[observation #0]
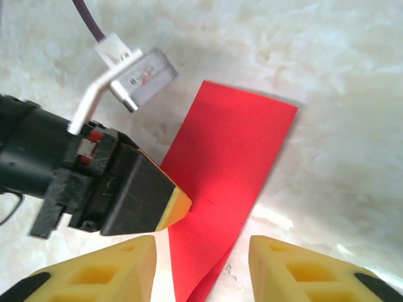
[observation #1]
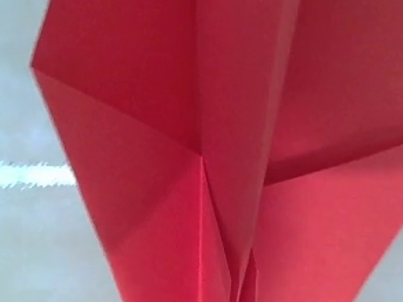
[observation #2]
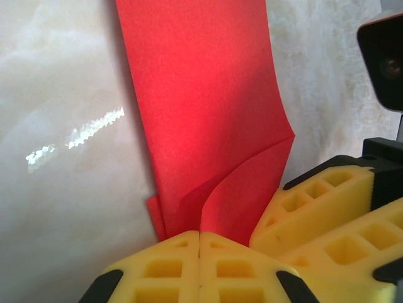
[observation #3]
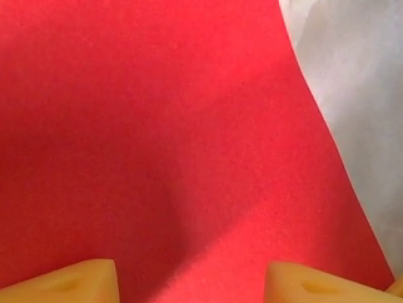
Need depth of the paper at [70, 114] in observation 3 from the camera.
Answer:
0.088 m.
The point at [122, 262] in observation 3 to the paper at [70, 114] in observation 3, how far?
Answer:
0.031 m.
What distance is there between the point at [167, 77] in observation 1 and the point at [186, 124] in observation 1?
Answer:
0.011 m.
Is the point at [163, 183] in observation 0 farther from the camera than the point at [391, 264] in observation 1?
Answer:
Yes.
